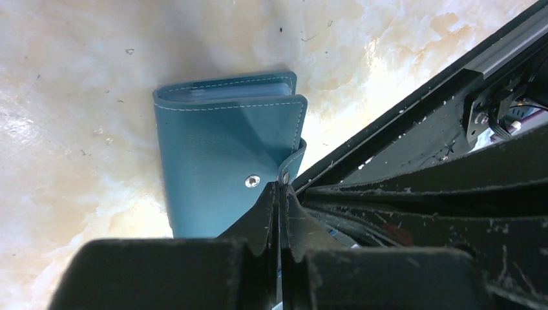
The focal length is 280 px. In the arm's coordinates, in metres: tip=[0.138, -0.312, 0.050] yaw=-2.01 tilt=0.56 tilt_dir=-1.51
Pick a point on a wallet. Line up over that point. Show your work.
Wallet: at (229, 119)
Going straight down, the gripper lands at: (247, 153)
Error right in the picture ~ -0.019 m
Error up in the picture ~ 0.041 m
Picture right, in the arm's axes = (cos(yaw), sin(yaw)) = (cos(-2.01), sin(-2.01)) = (-0.425, -0.905)
Picture up, in the arm's axes = (-sin(yaw), cos(yaw)) = (0.905, -0.425)
Move = error right * picture right + error up * picture up = -0.019 * (-0.425, -0.905) + 0.041 * (0.905, -0.425) = (0.045, 0.000) m
Goal = tip + move = (0.138, -0.312) + (0.045, 0.000) = (0.183, -0.312) m
Distance to move = sqrt(0.045**2 + 0.000**2) = 0.045 m
Lined up before the move (within 0.02 m)? 0.045 >= 0.02, so no
